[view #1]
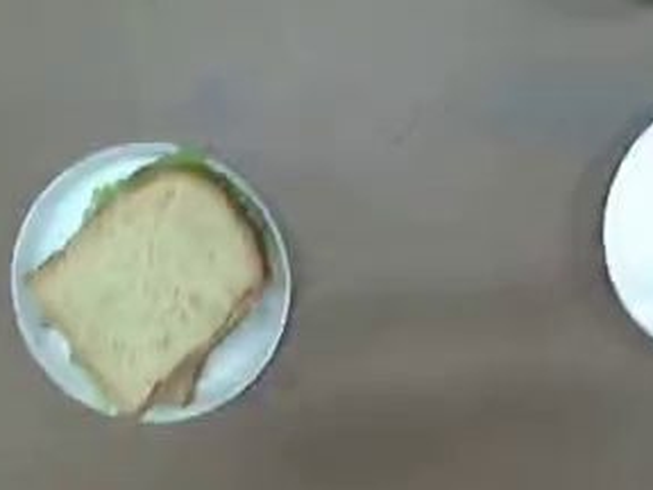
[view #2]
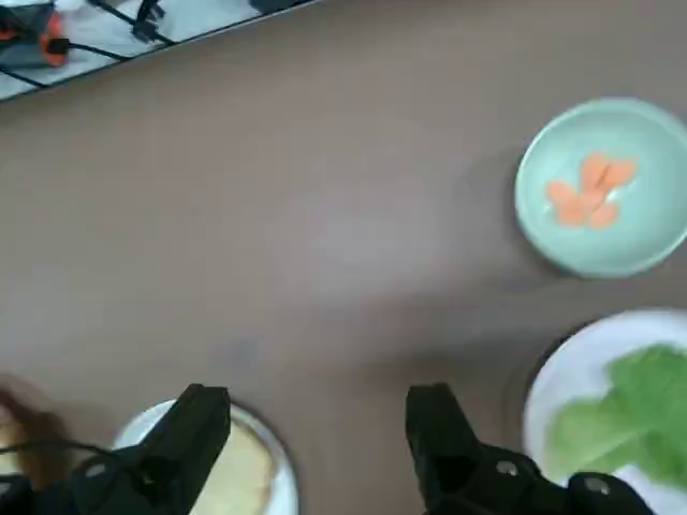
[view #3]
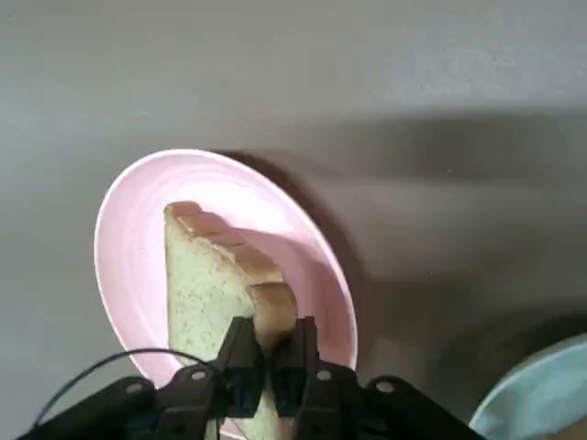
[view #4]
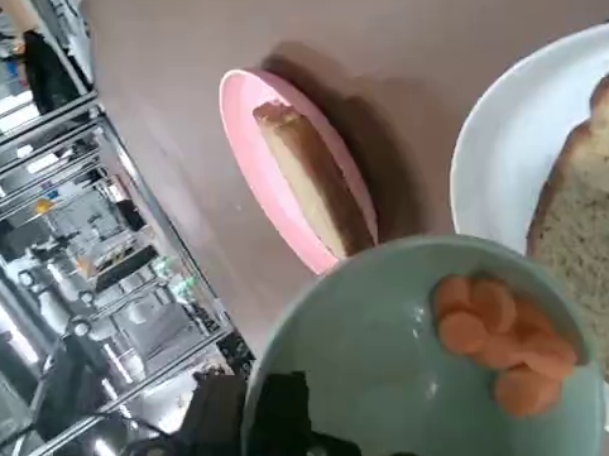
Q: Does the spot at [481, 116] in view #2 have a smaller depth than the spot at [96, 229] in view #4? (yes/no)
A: yes
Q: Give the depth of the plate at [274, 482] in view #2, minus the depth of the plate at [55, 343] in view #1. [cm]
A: -23.4 cm
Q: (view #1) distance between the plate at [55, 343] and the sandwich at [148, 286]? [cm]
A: 10.5 cm
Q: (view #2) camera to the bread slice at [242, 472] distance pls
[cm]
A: 35.3 cm
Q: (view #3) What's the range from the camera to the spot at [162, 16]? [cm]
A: 21.2 cm
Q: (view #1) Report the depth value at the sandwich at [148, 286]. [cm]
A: 53.3 cm
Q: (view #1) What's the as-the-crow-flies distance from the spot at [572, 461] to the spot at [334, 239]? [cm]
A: 22.9 cm
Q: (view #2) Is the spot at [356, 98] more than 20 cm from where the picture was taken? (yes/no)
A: yes
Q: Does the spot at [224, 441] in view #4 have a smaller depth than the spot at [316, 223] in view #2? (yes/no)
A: yes
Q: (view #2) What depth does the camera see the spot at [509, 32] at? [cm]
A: 34.7 cm
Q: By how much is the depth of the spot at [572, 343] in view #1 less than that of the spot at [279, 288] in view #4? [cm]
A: 18.4 cm
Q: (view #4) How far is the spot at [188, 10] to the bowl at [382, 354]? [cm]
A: 38.8 cm
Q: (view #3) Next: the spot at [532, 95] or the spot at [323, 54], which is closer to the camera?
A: the spot at [532, 95]
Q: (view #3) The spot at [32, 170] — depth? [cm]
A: 31.1 cm
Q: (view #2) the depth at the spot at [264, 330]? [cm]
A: 38.3 cm
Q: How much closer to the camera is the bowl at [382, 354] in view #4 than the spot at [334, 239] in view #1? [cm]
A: 42.1 cm
